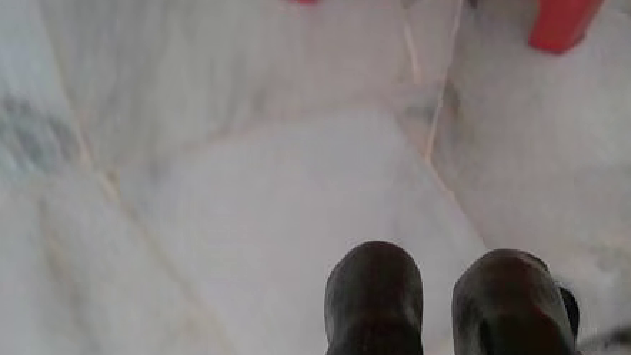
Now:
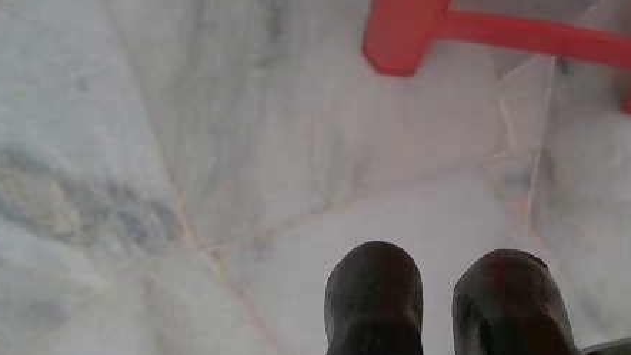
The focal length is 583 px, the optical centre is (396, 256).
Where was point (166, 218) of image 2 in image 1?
[62, 137]
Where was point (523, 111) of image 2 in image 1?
[429, 43]
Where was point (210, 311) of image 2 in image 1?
[104, 232]
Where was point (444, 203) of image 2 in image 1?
[345, 132]
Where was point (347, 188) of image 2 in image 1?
[247, 114]
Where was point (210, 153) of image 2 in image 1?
[109, 72]
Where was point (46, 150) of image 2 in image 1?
out of view
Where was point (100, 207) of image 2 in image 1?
out of view
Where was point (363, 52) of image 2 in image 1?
out of view
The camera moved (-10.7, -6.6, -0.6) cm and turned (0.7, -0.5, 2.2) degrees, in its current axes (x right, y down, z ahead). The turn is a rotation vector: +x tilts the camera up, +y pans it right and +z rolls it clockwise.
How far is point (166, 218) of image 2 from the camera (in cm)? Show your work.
In image 1: (62, 137)
Lens distortion: small
Without the rotation = (62, 137) rotated by (-0.7, 0.5, -2.2) degrees = (65, 158)
Shift in x = 65 − 166 = -101 px
Pixels from centre = 65 − 396 = -331 px
Depth = (focal length × move right − pixels from centre × move ahead) ÷ shift = (583 × (-10.7) − (-331) × (-0.6)) ÷ (-101) = (-6238.1 − 198.6) ÷ (-101) = -6436.7 ÷ (-101) = 63.7 cm
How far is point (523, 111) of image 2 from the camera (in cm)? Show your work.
In image 1: (429, 43)
Lens distortion: small
Without the rotation = (429, 43) rotated by (-0.7, 0.5, -2.2) degrees = (426, 50)
Shift in x = 426 − 523 = -97 px
Pixels from centre = 426 − 396 = 30 px
Depth = (focal length × move right − pixels from centre × move ahead) ÷ shift = (583 × (-10.7) − 30 × (-0.6)) ÷ (-97) = (-6238.1 − (-18)) ÷ (-97) = -6220.1 ÷ (-97) = 64.1 cm
